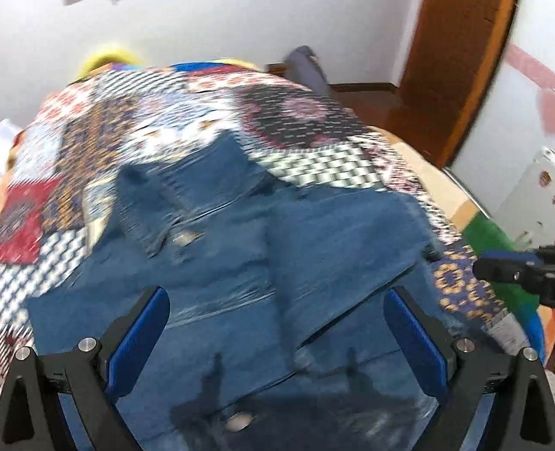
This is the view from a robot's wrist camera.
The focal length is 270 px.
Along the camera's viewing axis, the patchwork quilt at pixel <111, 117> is 44.6 cm out.
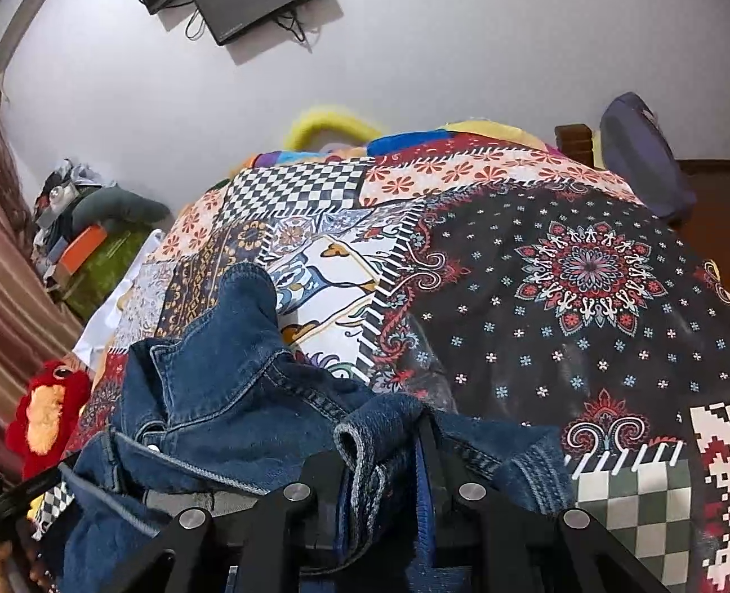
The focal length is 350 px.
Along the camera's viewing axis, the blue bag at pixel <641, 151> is 79.7 cm out.
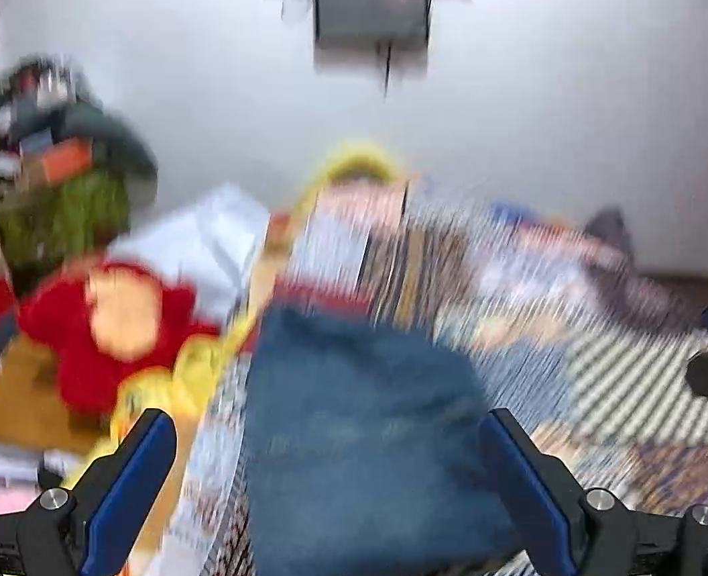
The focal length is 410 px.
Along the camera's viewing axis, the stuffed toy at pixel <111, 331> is 49.0 cm out.
